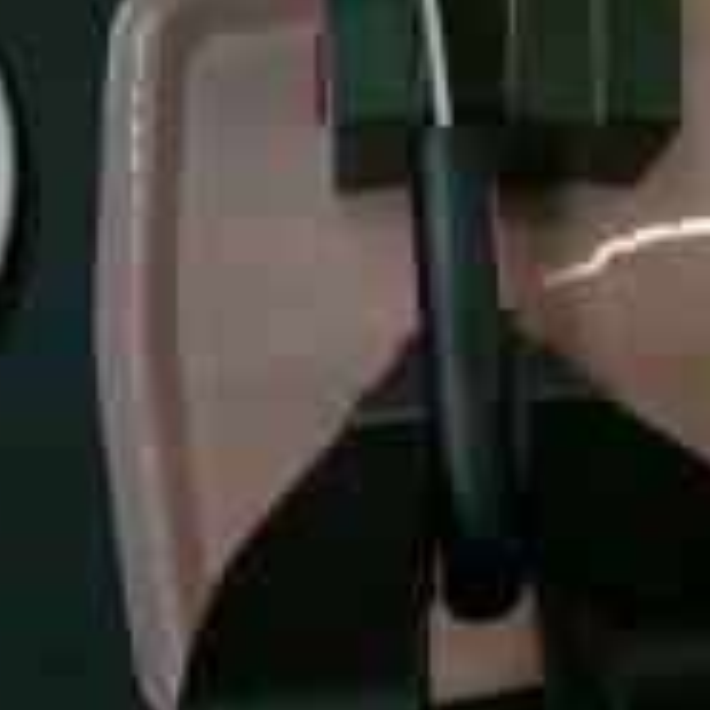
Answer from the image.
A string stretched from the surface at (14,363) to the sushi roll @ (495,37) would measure 5 inches.
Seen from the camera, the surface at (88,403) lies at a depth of 9 inches.
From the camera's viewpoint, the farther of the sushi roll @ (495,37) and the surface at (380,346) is the surface at (380,346).
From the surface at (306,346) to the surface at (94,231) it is 2 inches.
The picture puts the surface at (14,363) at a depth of 9 inches.
